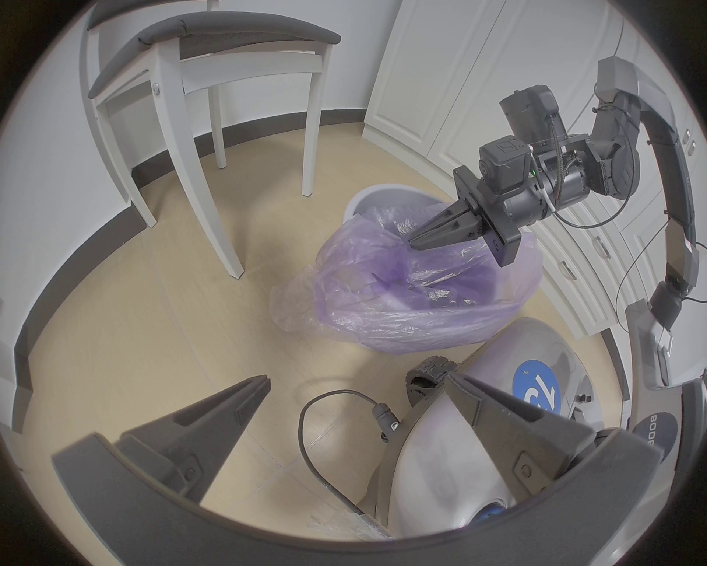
pixel column 357, row 412 z-depth:
31.8 centimetres
depth at pixel column 291, row 170:
60.8 centimetres
depth reading for pixel column 310, row 150:
42.9 centimetres
farther from viewpoint pixel column 263, row 143 vs pixel column 302, row 370:
pixel column 263, row 143
point-to-point distance pixel column 357, row 412–pixel column 185, row 296:
43.3 centimetres
pixel column 185, row 296 z distance from camera:
33.4 centimetres
estimated depth of pixel column 365, row 154:
78.8 centimetres
